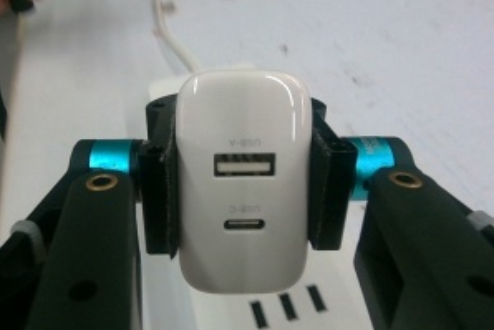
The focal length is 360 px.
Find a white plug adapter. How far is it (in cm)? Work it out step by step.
Pixel: (244, 106)
Opposite edges: (243, 70), (243, 292)
Size in pixels = 292 - 70 = 222 px
Real size ≈ 5.9 cm
Distance = focal length × real size / size in pixels = 360 × 5.9 / 222 = 9.6 cm
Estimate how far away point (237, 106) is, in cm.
9.3
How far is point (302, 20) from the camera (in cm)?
38.0
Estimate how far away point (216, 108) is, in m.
0.093
